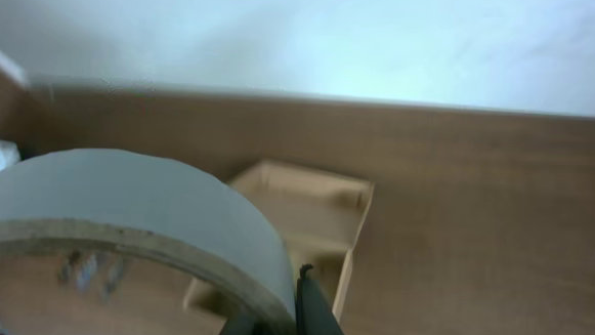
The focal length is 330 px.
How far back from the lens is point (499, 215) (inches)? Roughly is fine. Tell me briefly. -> Along the camera's viewing axis, point (499, 215) is 20 in out.
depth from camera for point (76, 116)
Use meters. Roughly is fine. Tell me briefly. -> From the lens, point (76, 116) is about 0.78 m away.
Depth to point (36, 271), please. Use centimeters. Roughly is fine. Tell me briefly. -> The z-distance from the camera to point (36, 271) is 60 cm.
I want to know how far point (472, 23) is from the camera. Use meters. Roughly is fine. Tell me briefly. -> Seen from the camera, point (472, 23) lies at a depth of 0.47 m.
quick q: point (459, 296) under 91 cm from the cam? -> Yes
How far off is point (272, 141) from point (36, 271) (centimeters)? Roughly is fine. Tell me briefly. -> The actual distance between point (36, 271) and point (272, 141) is close to 51 cm.
